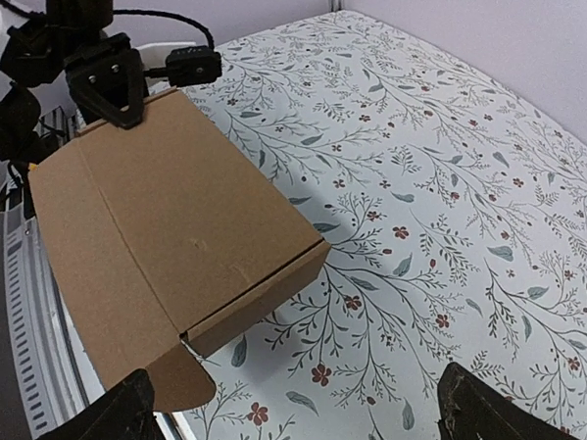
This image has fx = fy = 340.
**Question:** Need depth of the spot at pixel <197, 242> from the camera. Use centimetres. Reply in plain English.
**Answer:** Around 17.3 cm.

**Question:** quick check: the spot at pixel <503, 181> or the spot at pixel <267, 359> closer to cam? Reply in plain English.
**Answer:** The spot at pixel <267, 359> is the nearer one.

**Question:** Farther one, the spot at pixel <93, 325> or the spot at pixel <374, 192>? Reply in plain English.
**Answer:** The spot at pixel <374, 192> sits farther back.

**Question:** Is the spot at pixel <225, 197> in front of the spot at pixel <383, 214>, as seen from the camera?
**Answer:** Yes

**Question:** Between the spot at pixel <503, 181> and the spot at pixel <93, 325>, what's the distance? Use centimetres. Reply in plain English.
**Answer:** Roughly 45.8 cm in a straight line.

